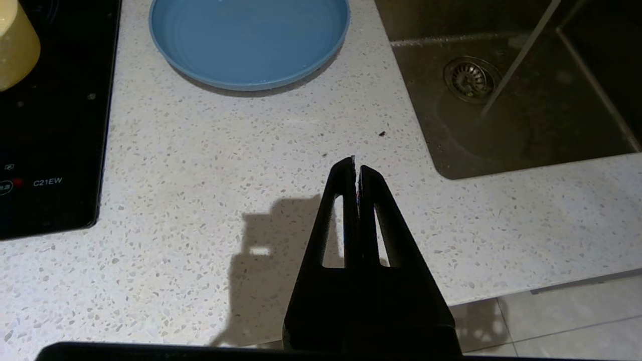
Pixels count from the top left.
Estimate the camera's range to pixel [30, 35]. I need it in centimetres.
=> 30.6 centimetres
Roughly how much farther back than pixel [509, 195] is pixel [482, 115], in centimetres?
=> 30.2 centimetres
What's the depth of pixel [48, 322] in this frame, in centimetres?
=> 23.2 centimetres
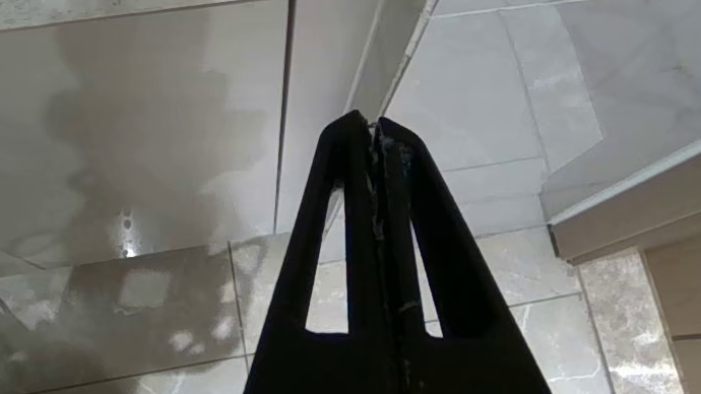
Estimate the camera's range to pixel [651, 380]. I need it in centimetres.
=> 109.5 centimetres
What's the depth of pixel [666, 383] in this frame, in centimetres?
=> 109.4 centimetres
